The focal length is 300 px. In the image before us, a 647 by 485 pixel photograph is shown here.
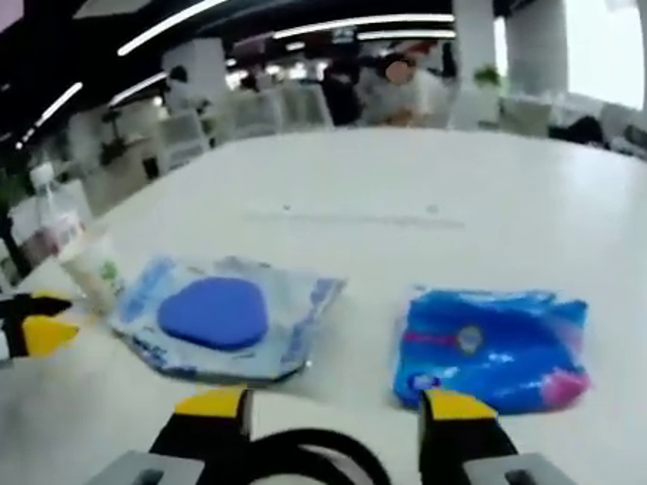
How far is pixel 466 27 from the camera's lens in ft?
12.79

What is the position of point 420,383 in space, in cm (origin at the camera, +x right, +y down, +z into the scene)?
(5.7, 8.2, 15.8)

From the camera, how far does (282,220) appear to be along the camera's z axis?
15.47 inches

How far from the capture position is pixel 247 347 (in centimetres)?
20.3

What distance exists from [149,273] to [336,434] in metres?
0.25

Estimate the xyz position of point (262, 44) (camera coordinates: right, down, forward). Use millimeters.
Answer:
(-694, -2228, 2825)

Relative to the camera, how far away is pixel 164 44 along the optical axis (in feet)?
14.34

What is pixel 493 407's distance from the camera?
13.6 cm

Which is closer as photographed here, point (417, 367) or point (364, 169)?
point (417, 367)

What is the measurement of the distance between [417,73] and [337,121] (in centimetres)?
69.9

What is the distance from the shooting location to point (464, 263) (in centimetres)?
26.3

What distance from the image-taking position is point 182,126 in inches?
99.38

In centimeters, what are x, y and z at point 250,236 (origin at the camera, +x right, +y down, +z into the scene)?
(-9.0, -0.8, 36.8)

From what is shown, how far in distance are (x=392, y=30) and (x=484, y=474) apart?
597.4 cm

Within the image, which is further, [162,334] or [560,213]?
[560,213]

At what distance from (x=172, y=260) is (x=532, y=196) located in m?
0.50

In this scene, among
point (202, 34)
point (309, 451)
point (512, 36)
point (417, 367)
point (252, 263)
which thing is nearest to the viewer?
point (309, 451)

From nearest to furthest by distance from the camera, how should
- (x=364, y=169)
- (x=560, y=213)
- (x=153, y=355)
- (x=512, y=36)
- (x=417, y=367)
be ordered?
(x=417, y=367)
(x=153, y=355)
(x=560, y=213)
(x=364, y=169)
(x=512, y=36)

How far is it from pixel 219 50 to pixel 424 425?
251.07 inches

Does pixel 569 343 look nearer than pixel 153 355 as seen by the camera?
Yes

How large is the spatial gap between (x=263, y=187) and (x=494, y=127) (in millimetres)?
4385

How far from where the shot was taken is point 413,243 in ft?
1.00

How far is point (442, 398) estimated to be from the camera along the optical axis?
0.296 ft
